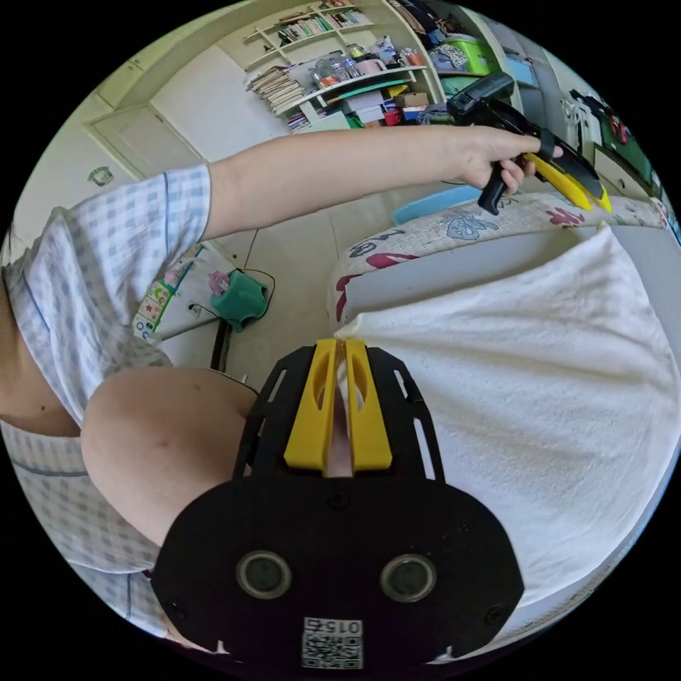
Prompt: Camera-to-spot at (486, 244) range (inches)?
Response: 8.8

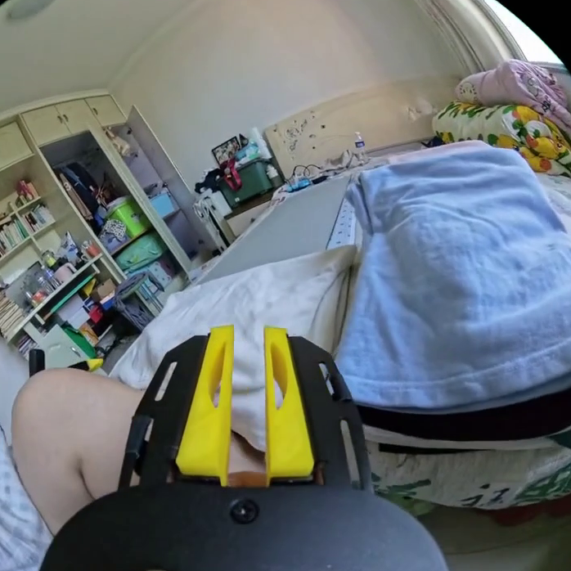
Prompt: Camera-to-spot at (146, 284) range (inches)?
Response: 83.4

